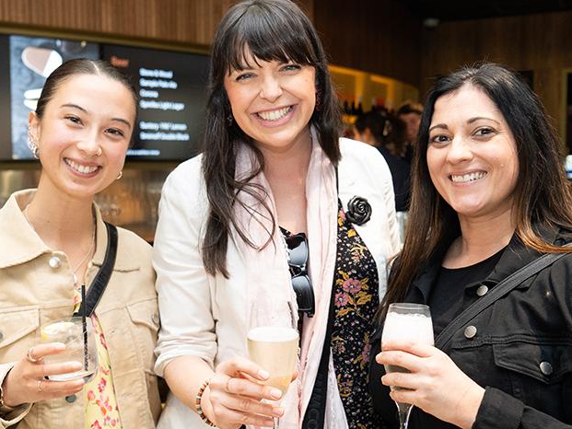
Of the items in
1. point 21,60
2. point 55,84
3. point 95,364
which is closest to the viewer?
point 95,364

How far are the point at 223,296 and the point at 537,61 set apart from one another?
360 inches

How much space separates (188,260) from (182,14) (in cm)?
452

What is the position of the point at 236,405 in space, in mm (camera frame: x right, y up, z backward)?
(-104, -400, -1416)

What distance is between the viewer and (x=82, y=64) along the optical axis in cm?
171

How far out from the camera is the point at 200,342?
172 cm

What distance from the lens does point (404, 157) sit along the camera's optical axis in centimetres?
586

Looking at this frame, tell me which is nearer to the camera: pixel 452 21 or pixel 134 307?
pixel 134 307

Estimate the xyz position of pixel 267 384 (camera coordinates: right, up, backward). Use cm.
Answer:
(-4, -34, -136)

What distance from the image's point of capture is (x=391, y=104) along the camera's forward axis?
936cm

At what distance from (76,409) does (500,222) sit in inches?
42.7

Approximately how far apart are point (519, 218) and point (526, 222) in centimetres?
2

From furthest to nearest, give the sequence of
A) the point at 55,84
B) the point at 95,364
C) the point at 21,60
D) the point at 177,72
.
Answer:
the point at 177,72
the point at 21,60
the point at 55,84
the point at 95,364

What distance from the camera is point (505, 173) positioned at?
61.6 inches

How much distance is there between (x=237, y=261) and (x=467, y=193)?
0.60 meters

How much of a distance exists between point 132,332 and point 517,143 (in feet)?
3.35

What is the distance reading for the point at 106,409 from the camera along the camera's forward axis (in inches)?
64.4

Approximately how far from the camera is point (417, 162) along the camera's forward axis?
182 cm

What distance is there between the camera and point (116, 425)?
1.65m

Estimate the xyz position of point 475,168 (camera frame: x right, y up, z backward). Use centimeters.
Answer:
(42, 10, -156)

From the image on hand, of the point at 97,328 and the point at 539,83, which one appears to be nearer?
the point at 97,328

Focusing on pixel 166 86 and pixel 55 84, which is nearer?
pixel 55 84

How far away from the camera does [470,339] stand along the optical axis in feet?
4.81
